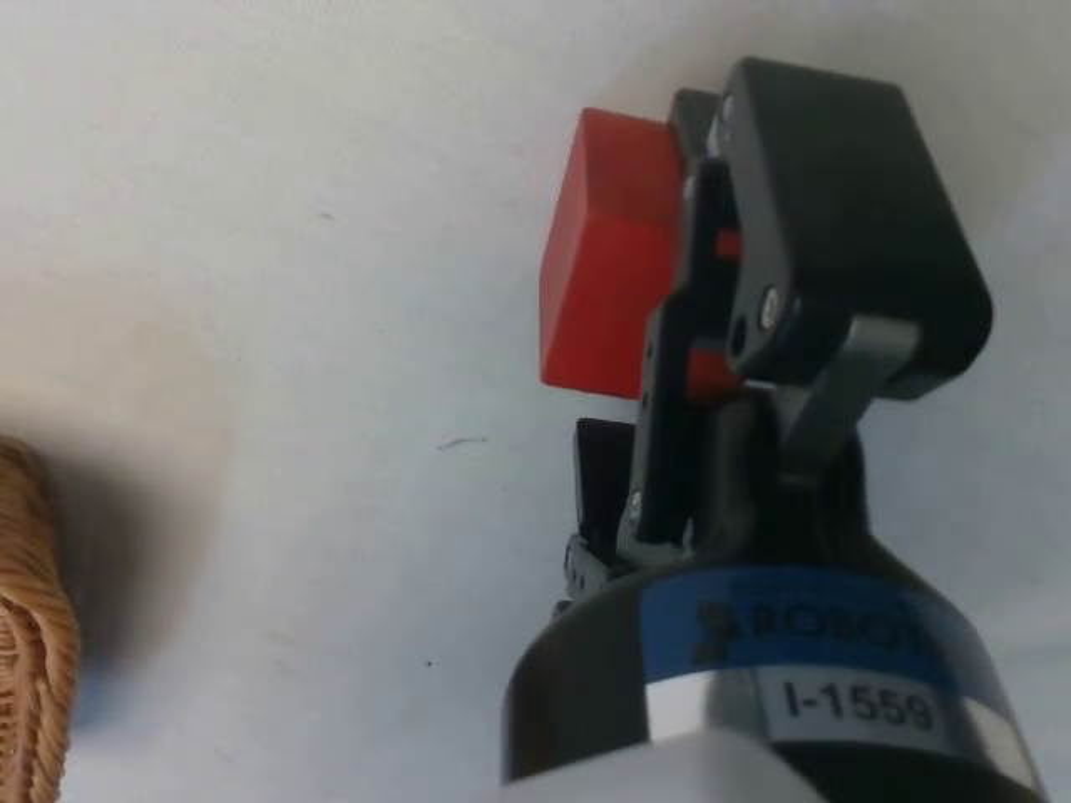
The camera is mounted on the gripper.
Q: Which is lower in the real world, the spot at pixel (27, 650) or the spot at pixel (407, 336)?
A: the spot at pixel (407, 336)
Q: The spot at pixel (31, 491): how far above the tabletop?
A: 1.6 centimetres
